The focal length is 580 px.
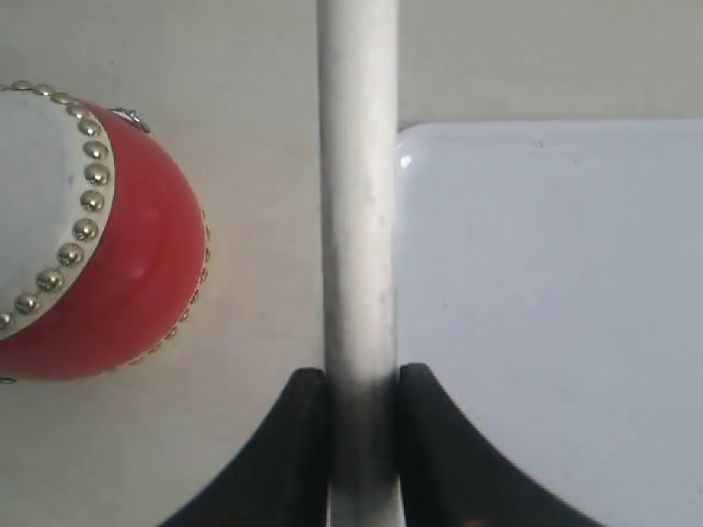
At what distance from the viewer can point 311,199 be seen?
325 millimetres

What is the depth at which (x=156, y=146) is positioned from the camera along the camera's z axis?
0.280 metres

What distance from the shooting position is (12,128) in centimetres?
23.4

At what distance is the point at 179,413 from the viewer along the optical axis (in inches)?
12.18

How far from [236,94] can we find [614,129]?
0.216 m

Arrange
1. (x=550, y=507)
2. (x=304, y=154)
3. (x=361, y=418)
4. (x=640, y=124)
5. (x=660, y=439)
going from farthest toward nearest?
(x=304, y=154)
(x=640, y=124)
(x=660, y=439)
(x=361, y=418)
(x=550, y=507)

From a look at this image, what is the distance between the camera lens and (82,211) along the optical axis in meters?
0.222

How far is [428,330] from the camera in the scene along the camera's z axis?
28.7cm

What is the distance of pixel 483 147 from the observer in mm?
308

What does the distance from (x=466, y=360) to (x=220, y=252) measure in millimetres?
147

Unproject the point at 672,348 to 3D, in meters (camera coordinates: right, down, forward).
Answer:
(0.140, 0.037, 0.258)

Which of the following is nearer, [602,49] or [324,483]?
[324,483]

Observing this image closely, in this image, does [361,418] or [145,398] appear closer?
[361,418]

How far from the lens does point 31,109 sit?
0.235m

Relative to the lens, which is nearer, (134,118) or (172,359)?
(172,359)

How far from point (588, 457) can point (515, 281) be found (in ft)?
0.270

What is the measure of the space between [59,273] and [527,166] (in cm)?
22.1

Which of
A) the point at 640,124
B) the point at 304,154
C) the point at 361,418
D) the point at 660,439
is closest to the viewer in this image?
the point at 361,418

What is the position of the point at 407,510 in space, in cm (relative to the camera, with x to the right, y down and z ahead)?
(1.0, 4.3, 10.4)

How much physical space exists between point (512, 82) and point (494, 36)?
3.3cm

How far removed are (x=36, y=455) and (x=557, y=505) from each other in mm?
329

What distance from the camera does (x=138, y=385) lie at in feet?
1.050

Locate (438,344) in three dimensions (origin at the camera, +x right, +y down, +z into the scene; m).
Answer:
(0.042, 0.039, 0.283)
